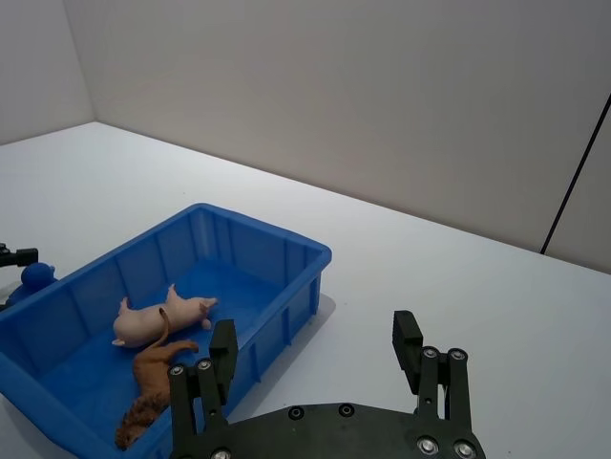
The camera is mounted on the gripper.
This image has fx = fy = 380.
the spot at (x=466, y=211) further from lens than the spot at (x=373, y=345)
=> Yep.
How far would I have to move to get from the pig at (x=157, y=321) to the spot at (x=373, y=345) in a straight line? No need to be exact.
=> 20 centimeters.
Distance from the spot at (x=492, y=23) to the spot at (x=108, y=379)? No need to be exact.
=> 51 centimeters.
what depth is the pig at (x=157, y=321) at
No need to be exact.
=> 34 centimeters.
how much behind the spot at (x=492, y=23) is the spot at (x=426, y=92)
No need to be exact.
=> 7 centimeters.
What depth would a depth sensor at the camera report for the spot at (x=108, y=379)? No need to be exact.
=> 32 centimeters.
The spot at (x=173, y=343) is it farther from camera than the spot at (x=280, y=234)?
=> Nope.
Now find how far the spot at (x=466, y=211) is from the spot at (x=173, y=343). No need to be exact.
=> 40 centimeters.
